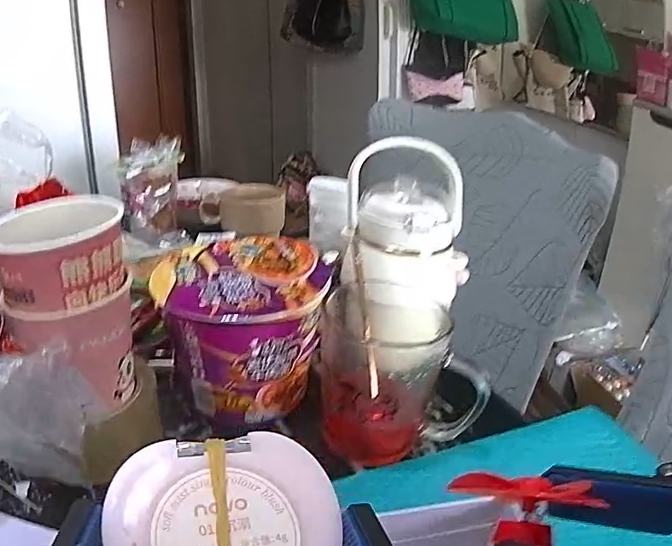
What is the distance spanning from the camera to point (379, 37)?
174.0cm

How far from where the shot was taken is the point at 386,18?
66.72 inches

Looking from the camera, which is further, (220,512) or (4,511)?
(4,511)

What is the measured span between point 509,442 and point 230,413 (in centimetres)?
21.2

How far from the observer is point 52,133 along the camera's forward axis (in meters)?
0.72

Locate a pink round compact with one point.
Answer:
(163,544)

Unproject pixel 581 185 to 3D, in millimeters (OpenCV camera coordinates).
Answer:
(306, -117, 593)

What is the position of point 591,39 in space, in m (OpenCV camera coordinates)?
(1.173, -1.066, 1.974)

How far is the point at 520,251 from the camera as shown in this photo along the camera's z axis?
2.177ft

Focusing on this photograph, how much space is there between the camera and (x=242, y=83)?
3.12 m

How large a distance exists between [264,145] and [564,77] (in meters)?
1.79

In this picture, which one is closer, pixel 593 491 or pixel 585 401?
pixel 593 491

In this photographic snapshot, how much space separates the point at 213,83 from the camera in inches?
134.99

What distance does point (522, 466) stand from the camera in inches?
13.45

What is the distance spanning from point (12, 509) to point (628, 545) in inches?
16.72

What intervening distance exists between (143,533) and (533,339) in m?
0.61

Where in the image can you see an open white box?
(396, 525)

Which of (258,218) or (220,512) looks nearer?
(220,512)

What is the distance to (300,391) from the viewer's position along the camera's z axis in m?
0.40
